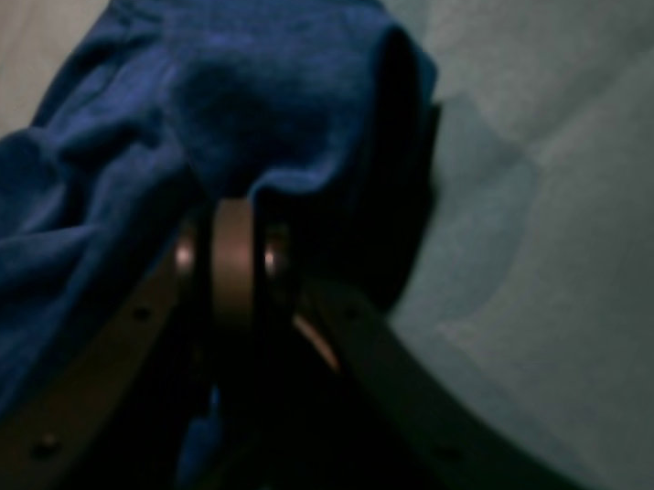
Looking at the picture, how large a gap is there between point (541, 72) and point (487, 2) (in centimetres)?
2.2

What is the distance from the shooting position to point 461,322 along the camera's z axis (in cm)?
11.3

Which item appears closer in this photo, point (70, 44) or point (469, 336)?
point (469, 336)

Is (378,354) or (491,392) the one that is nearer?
(378,354)

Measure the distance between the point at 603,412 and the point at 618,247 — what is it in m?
0.030

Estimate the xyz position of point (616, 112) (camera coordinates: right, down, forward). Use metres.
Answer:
(0.054, -0.025, 0.106)

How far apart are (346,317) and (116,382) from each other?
0.039 m

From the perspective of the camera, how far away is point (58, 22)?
220 millimetres

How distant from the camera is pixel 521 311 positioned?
0.351ft

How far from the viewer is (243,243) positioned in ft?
0.295

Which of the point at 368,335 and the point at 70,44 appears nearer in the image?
the point at 368,335

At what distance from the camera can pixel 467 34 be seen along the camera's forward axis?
12.2 centimetres

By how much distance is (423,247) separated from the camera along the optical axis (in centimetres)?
12.0

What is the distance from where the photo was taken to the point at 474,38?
0.397 feet

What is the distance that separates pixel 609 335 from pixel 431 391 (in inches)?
1.91

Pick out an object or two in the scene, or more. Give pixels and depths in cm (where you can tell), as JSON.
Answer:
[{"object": "table", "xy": [649, 254], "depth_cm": 9.9}, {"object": "t-shirt", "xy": [26, 237]}]

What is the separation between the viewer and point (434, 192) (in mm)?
119

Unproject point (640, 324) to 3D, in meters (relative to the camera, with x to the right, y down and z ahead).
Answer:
(0.055, 0.014, 0.098)
